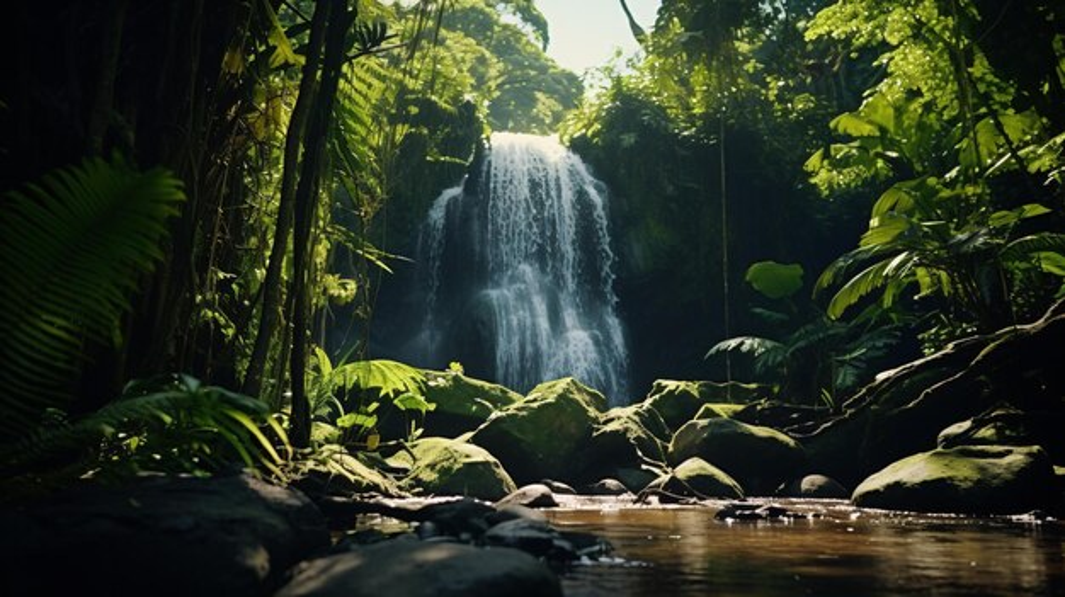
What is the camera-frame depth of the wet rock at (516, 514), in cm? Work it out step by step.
Opposite edges: (491, 516), (548, 518)
Actual size across the view ≈ 31.7 cm
Size in pixels = √((548 - 491)² + (518 - 516)²) = 57 px
Focal length ≈ 850 px
Distance from the camera = focal length × actual size / size in pixels = 850 × 31.7 / 57 = 472.7 cm
